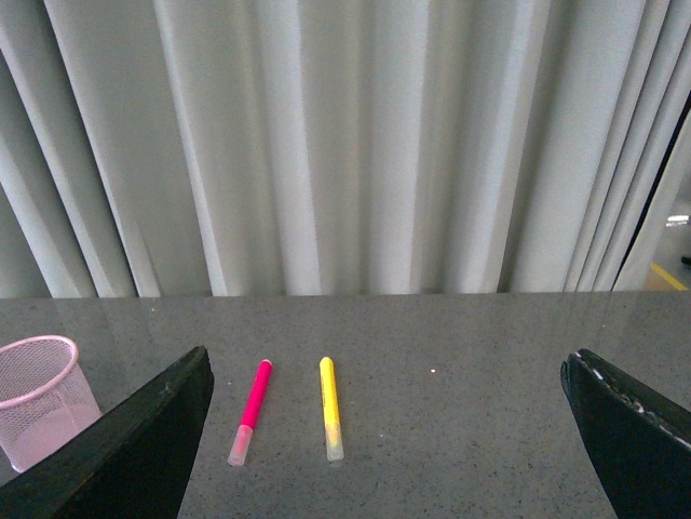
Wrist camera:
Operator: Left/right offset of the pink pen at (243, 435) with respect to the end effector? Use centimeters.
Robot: left: 11.0
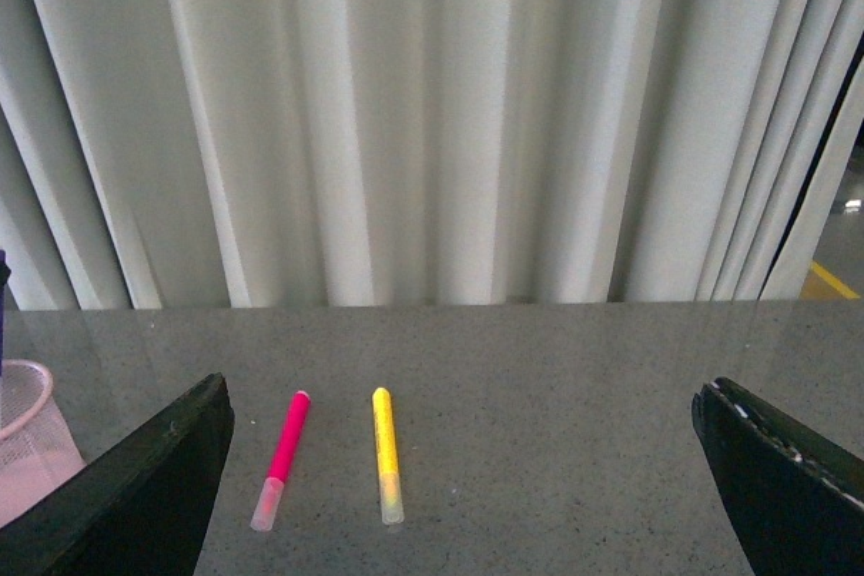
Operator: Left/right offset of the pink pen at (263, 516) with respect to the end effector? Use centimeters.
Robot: left: 11.3
